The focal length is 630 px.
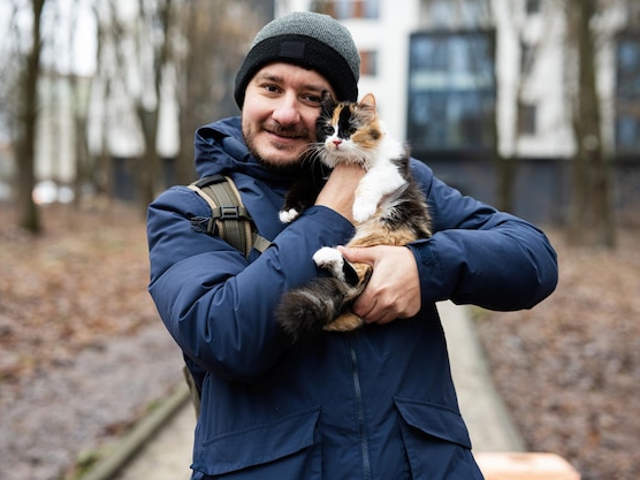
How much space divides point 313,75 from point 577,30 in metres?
22.5

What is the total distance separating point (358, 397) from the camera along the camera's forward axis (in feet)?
6.55

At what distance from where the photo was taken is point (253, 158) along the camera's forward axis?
249 centimetres

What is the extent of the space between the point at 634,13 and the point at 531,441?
849 inches

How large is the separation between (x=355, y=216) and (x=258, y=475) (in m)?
1.02

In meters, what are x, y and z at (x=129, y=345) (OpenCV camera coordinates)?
(-2.95, 1.64, 9.81)

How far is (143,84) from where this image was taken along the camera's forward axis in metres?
25.6

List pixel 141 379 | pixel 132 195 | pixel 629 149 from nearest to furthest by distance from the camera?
pixel 141 379 < pixel 629 149 < pixel 132 195

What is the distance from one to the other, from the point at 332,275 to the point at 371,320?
209 mm

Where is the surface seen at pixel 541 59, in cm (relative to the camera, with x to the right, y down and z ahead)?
(1213, -989, 3404)

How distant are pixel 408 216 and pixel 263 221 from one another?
0.69 meters

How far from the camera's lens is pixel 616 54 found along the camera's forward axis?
1252 inches

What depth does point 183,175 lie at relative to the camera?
2224cm

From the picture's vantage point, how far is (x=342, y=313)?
211cm

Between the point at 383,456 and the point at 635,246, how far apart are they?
26.3 metres

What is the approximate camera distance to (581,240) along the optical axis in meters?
21.2

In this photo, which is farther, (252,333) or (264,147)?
(264,147)

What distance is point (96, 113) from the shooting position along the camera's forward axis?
111ft

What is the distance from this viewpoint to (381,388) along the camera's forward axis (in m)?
2.02

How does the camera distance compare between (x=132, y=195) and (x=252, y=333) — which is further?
(x=132, y=195)

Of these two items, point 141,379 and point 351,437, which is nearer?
point 351,437

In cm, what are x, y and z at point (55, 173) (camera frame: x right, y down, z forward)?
(-1941, -491, 4664)

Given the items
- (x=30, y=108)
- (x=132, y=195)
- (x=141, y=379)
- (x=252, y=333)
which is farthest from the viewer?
(x=132, y=195)
